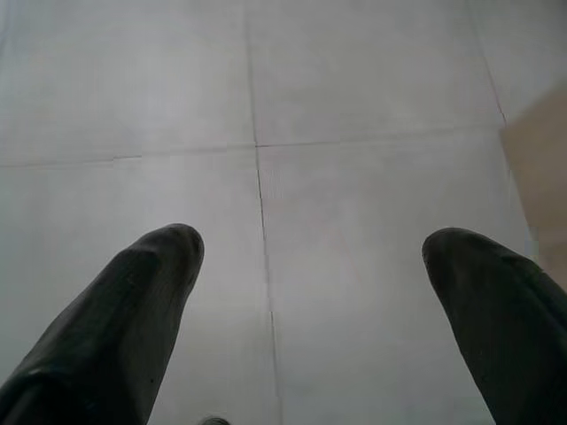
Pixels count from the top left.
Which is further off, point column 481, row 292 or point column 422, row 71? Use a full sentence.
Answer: Of point column 481, row 292 and point column 422, row 71, the one farther from the camera is point column 422, row 71.
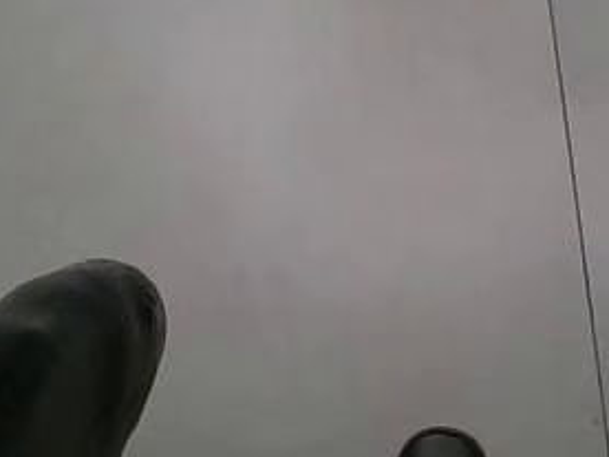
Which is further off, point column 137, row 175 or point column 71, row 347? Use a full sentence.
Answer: Of point column 137, row 175 and point column 71, row 347, the one farther from the camera is point column 137, row 175.
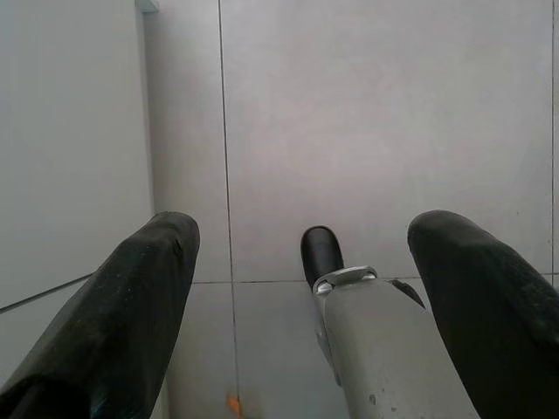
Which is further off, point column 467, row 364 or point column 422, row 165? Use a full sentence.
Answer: Of point column 467, row 364 and point column 422, row 165, the one farther from the camera is point column 422, row 165.
